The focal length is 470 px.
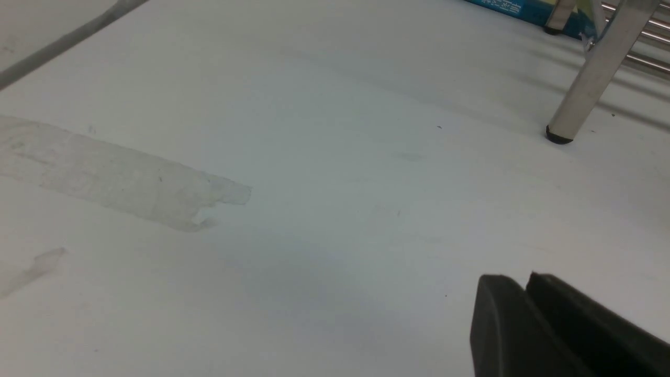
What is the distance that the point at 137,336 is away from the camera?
21.0 centimetres

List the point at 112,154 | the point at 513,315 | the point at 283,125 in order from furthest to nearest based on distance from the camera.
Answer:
the point at 283,125
the point at 112,154
the point at 513,315

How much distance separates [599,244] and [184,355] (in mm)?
257

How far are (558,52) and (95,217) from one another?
46.8 centimetres

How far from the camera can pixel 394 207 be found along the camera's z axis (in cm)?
29.5

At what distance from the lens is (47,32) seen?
0.36 m

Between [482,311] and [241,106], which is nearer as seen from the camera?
[482,311]

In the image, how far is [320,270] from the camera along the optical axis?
0.827 ft

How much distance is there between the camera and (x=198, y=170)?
28.7 cm

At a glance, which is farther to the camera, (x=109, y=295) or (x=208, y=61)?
(x=208, y=61)

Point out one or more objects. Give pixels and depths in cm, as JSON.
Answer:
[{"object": "shelf leg", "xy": [591, 78], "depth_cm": 34.4}]

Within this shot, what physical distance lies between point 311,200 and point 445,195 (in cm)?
9.1

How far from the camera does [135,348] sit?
0.21 m

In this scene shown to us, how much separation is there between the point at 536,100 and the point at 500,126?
6.7 cm

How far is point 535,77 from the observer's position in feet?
1.48

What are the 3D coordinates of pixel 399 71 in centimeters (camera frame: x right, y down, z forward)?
(5.4, -10.8, 41.5)

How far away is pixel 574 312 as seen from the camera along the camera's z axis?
0.10m

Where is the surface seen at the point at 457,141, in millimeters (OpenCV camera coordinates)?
(90, -40, 357)
